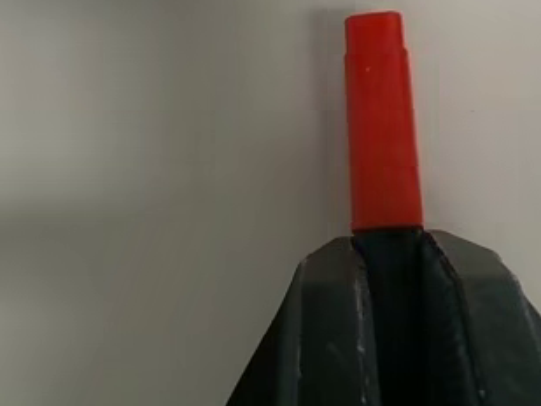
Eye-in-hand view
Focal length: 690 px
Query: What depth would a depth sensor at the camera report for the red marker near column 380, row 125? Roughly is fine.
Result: about 0.10 m
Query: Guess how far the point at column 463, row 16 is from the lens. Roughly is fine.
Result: about 0.11 m
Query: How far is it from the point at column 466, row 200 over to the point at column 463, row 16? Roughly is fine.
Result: about 0.03 m
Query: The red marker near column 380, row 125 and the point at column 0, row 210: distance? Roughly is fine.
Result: about 0.06 m
